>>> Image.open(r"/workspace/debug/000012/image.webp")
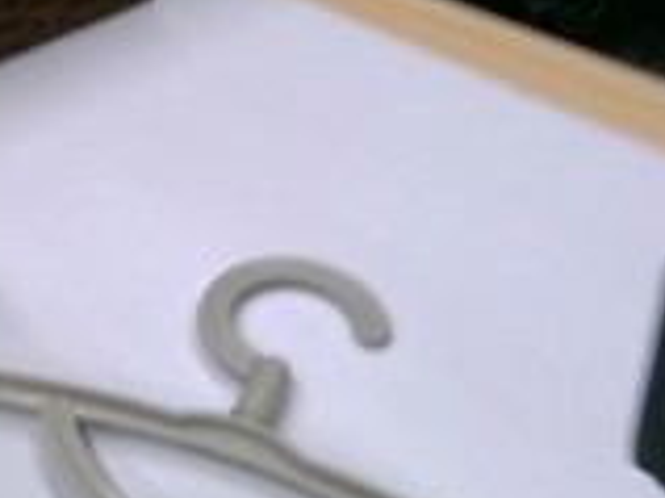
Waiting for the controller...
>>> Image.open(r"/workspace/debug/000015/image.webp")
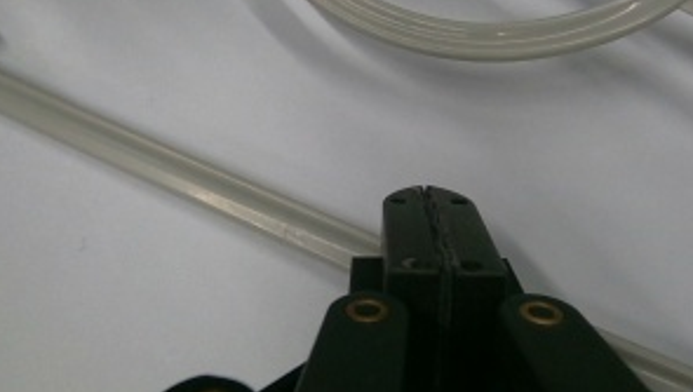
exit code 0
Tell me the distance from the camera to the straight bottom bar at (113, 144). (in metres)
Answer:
0.141 metres
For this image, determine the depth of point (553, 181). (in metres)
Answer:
0.127 metres
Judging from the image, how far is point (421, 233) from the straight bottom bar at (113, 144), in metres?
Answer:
0.096 metres
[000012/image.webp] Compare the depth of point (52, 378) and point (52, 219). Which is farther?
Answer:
Point (52, 219)
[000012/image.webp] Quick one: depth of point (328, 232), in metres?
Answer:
0.367 metres
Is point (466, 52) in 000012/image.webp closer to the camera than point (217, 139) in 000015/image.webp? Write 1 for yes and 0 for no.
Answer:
0
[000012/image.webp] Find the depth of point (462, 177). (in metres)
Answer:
0.404 metres
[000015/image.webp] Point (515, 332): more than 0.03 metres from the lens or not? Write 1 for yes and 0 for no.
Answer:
1
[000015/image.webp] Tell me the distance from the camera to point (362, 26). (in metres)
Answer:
0.141 metres
